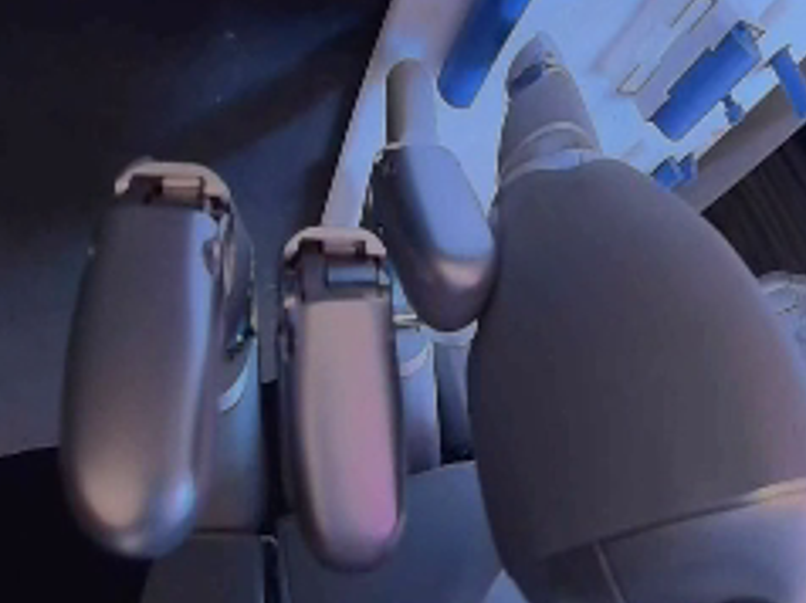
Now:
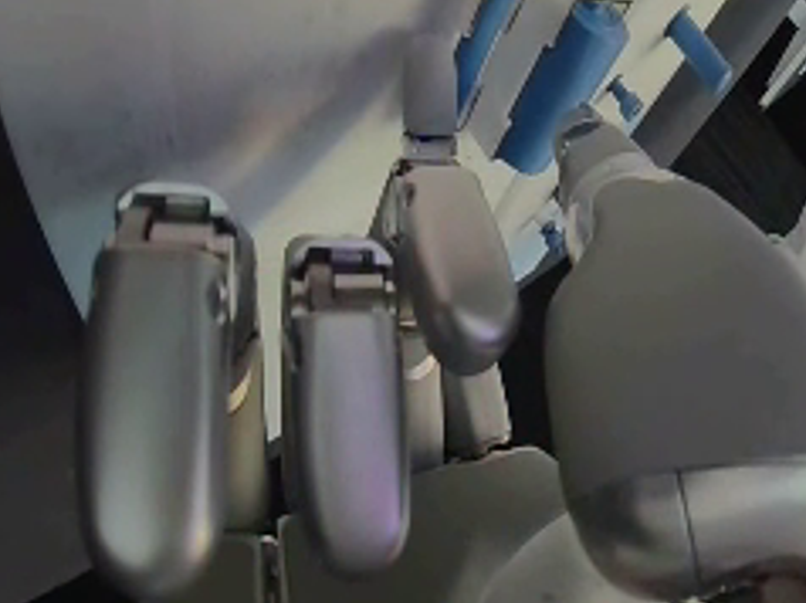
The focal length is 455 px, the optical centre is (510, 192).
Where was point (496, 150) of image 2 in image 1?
[651, 116]
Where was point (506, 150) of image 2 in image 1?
[659, 119]
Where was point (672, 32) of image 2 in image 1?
[774, 62]
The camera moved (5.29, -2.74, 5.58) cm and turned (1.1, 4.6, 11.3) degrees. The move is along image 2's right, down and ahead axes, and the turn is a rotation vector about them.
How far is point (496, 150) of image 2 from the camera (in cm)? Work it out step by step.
In image 1: (651, 116)
Lens distortion: too large to triangulate
Depth ≈ 17.8 cm
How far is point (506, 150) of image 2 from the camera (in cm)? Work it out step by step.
In image 1: (659, 119)
Lens distortion: too large to triangulate
Depth ≈ 17.5 cm
